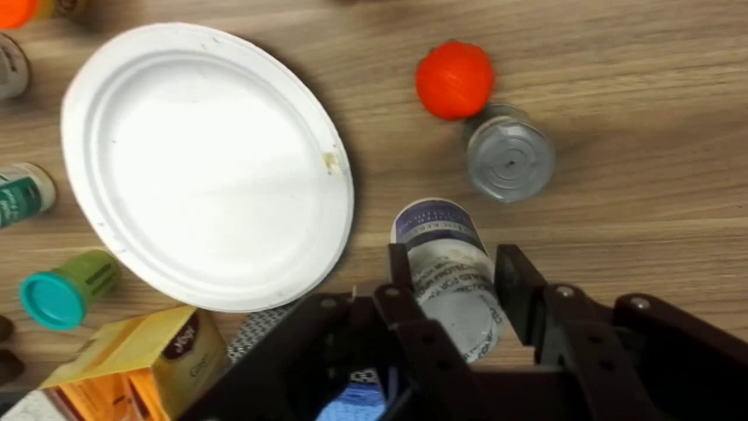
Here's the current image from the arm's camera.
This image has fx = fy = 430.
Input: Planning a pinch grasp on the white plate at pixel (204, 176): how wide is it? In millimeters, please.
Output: 218 mm
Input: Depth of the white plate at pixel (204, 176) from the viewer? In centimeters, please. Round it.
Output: 33 cm
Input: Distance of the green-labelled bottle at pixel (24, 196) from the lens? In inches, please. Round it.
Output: 13 in
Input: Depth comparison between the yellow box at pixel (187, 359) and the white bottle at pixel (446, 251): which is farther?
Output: the yellow box
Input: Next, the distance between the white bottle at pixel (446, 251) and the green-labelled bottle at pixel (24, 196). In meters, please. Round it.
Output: 0.33 m
